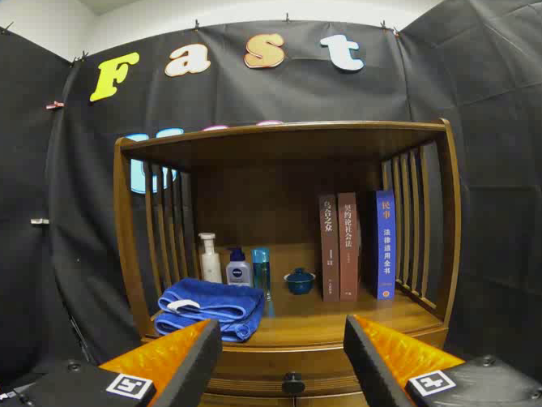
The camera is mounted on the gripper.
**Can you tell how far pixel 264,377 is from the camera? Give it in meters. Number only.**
0.342

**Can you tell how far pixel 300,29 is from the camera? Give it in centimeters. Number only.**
114.9

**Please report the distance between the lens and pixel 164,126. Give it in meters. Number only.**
1.114

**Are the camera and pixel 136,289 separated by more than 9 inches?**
Yes.

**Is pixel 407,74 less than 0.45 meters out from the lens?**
No.

